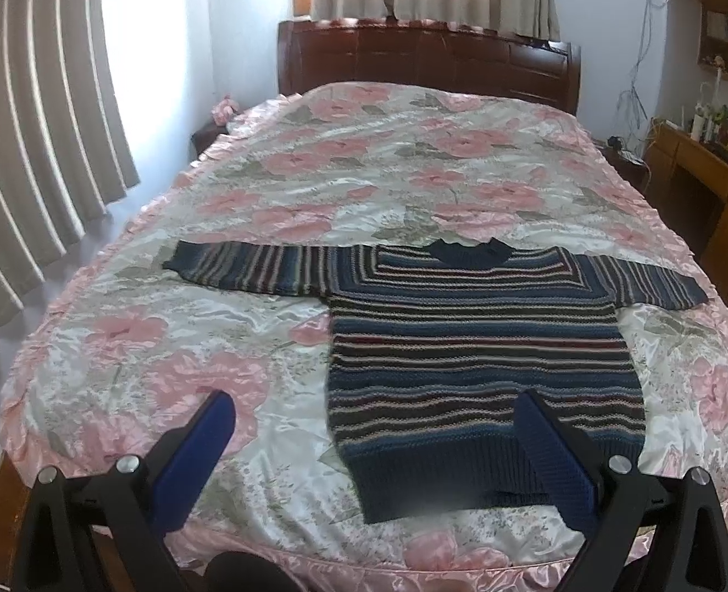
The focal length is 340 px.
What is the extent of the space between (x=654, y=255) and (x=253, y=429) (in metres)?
1.009

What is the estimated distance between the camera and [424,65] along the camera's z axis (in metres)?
1.569

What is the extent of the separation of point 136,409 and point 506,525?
514mm

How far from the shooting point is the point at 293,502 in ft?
1.070

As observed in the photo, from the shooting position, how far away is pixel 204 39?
4.860ft

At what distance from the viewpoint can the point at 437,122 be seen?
52.33 inches

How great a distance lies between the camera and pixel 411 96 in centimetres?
144.0

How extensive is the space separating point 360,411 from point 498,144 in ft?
3.944

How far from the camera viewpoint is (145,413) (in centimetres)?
38.3

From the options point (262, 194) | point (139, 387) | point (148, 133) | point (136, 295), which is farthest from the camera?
point (148, 133)

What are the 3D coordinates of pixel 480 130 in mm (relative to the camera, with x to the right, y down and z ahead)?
(507, -733, 1288)

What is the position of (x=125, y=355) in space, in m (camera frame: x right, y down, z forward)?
(-0.398, 0.096, 0.449)

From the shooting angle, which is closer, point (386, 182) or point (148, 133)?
point (386, 182)

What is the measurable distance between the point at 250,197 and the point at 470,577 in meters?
0.945

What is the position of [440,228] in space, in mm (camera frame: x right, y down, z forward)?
(188, -166, 796)

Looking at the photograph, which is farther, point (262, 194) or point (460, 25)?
point (460, 25)

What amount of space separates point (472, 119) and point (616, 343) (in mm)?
1280

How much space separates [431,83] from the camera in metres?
1.620

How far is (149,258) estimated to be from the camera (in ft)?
2.141

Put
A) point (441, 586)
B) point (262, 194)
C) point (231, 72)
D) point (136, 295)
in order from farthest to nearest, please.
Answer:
1. point (231, 72)
2. point (262, 194)
3. point (136, 295)
4. point (441, 586)

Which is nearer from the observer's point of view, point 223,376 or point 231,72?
point 223,376

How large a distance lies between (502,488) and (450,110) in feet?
5.199

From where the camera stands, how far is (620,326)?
1.619 feet
